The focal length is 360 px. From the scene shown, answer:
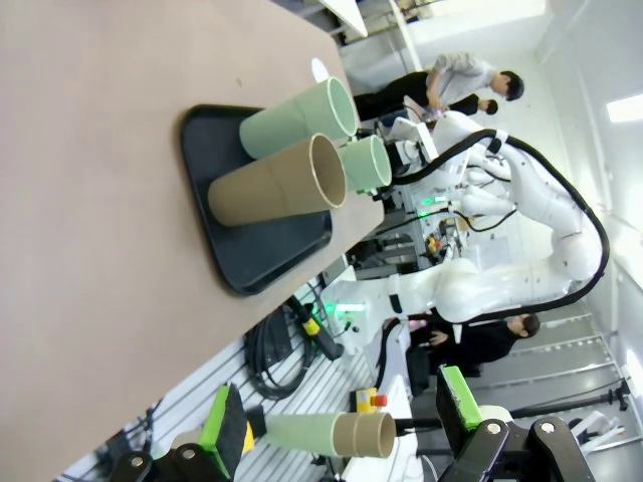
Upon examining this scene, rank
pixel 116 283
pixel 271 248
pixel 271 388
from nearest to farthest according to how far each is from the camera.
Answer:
1. pixel 116 283
2. pixel 271 248
3. pixel 271 388

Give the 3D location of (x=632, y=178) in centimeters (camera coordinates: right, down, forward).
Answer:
(294.6, -65.2, 251.0)

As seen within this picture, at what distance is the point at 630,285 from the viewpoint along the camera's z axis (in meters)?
2.852

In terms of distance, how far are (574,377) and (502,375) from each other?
0.887 metres

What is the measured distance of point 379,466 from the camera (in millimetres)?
872

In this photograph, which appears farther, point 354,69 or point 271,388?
point 354,69

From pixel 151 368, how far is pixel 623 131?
393.9 cm

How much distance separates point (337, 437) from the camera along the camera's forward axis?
0.575 meters

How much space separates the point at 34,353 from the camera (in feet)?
0.730

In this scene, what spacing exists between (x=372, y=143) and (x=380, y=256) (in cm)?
233.1

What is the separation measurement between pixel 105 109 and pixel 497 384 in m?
4.404

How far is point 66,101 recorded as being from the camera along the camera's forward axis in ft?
0.905

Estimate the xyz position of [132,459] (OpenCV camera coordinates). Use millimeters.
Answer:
(-53, 60, 81)

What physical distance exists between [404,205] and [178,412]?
222.0 cm

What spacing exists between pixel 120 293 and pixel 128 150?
0.152 m

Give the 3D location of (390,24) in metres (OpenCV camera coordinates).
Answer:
(0.819, -2.651, 3.754)

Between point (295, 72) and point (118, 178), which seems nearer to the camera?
point (118, 178)

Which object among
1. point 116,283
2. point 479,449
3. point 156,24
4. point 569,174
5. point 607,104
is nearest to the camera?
point 479,449

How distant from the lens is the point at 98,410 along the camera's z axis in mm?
263

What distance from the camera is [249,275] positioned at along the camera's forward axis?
49.4 centimetres

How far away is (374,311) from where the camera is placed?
0.958 m

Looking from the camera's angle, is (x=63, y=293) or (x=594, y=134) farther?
(x=594, y=134)

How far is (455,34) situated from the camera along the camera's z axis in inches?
136.85
